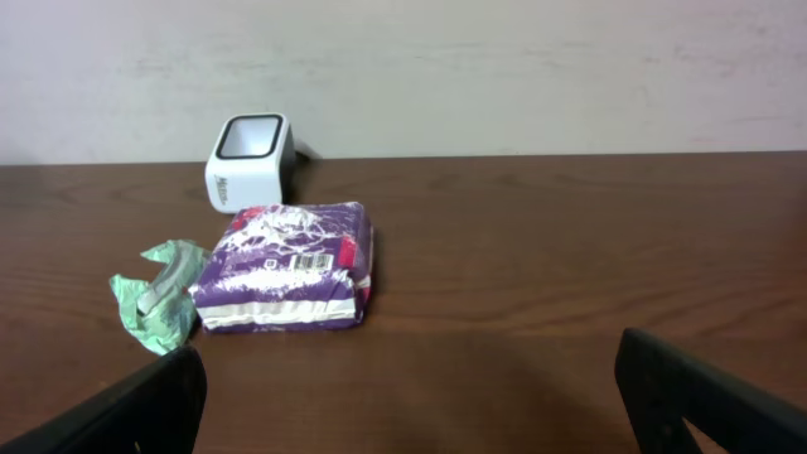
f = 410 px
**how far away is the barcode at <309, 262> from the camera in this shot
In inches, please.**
12.2 in.

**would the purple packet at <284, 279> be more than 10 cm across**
Yes.

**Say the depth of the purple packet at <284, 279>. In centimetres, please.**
30.1 cm.

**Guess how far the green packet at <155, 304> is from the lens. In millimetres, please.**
305 mm.

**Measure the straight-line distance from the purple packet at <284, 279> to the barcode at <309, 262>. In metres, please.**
0.022 m.

